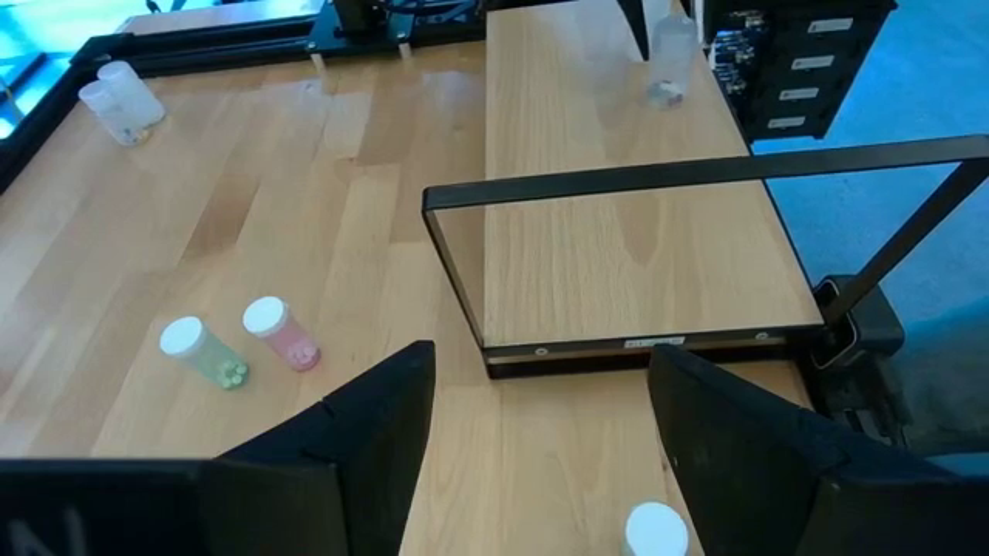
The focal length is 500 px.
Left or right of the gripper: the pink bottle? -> left
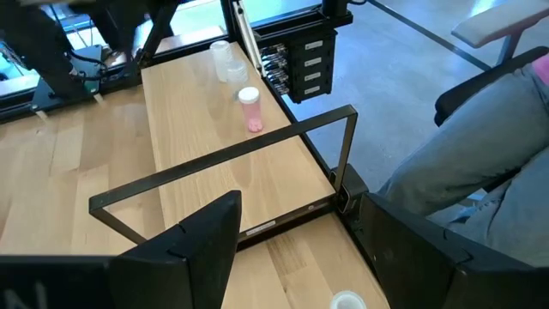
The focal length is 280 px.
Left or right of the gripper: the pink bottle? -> left
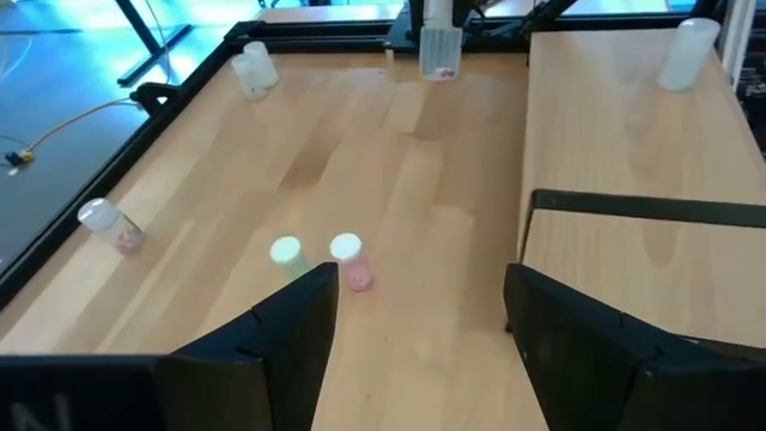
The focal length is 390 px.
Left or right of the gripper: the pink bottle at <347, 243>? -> left
